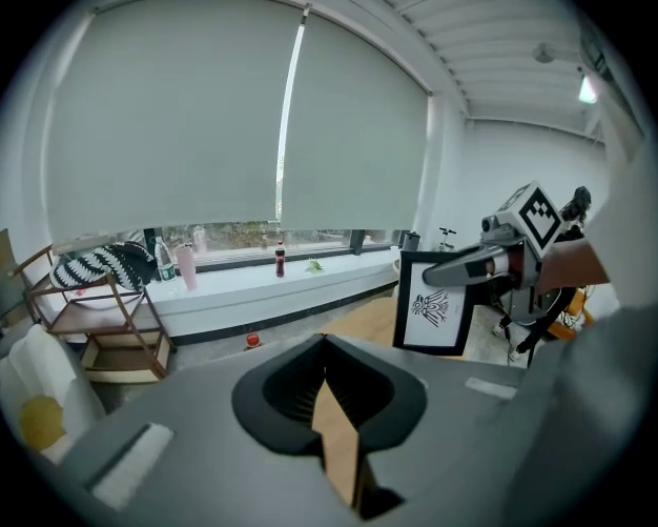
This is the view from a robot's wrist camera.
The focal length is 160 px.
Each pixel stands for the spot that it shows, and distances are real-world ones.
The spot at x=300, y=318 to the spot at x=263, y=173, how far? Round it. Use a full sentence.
A string stretched from the spot at x=300, y=318 to the spot at x=263, y=173 would measure 108 centimetres.
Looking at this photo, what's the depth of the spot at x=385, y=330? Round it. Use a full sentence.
The range from the camera to the spot at x=385, y=330 is 62 centimetres.
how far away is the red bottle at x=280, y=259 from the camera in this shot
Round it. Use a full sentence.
The distance between the lens and the red bottle at x=280, y=259 is 101 centimetres.
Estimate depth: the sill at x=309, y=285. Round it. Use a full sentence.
The sill at x=309, y=285 appears at a camera distance of 114 centimetres.
